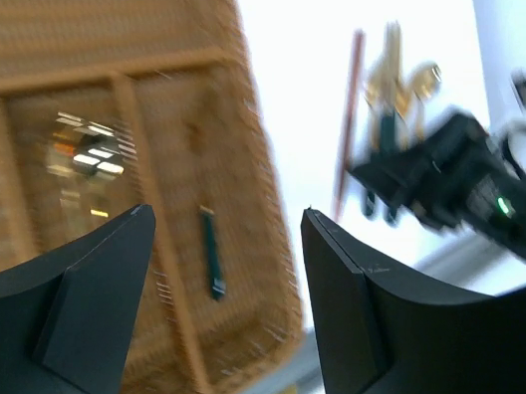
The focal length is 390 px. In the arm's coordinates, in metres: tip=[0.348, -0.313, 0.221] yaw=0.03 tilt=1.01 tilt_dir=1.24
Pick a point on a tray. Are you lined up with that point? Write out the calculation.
Tray: at (250, 108)
Spot straight below the gripper: (116, 196)
Error right in the image ~ 0.093 m
Error up in the image ~ 0.073 m
Image right, in the arm's axes = (cos(yaw), sin(yaw)) = (cos(0.03), sin(0.03)) = (1.000, 0.030)
Image up, in the arm's axes = (-sin(yaw), cos(yaw)) = (-0.030, 1.000)
Move = error right * image right + error up * image up = 0.093 * (1.000, 0.030) + 0.073 * (-0.030, 1.000) = (0.091, 0.076) m
Target = tip + move = (0.348, -0.313) + (0.091, 0.076) = (0.439, -0.237) m
Distance to move = sqrt(0.091**2 + 0.076**2) = 0.119 m
Lined up (within 0.02 m)? 0.119 >= 0.02, so no
